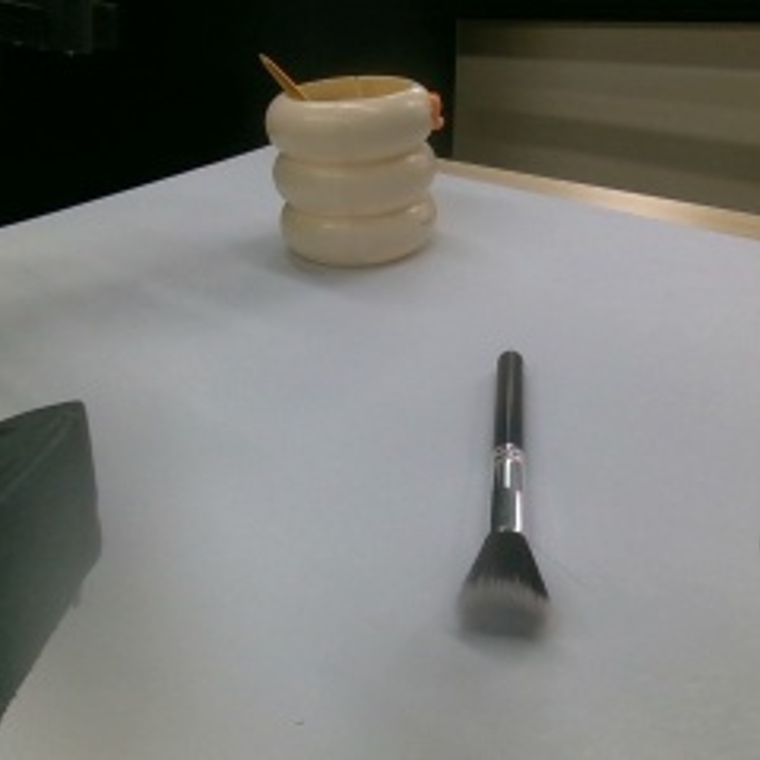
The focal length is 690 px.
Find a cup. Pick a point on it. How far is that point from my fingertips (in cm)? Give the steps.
Where the fingertips would meet: at (420, 418), depth ≈ 11.2 cm
Cup: at (356, 166), depth ≈ 39.4 cm
Forward = object depth - fingertip depth = 39.4 - 11.2 = 28.2 cm
Right of the fingertips ≈ -1.4 cm
Down from the fingertips ≈ -12.8 cm
Straight-line distance = √(forward² + right² + down²) = √(28.2² + (-1.4)² + (-12.8)²) = 31.0 cm
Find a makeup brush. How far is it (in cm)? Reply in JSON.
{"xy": [505, 596], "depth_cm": 19.3}
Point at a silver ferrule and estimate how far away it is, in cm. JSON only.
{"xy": [508, 460], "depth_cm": 24.9}
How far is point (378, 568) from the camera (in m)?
0.224
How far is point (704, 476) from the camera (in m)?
0.247
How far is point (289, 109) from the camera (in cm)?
39.5
